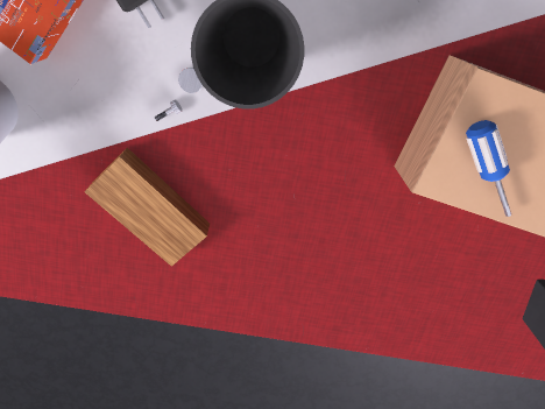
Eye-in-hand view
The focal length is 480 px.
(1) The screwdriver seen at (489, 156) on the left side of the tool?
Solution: nope
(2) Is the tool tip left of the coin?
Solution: nope
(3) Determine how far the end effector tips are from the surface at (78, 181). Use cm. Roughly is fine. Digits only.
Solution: 42
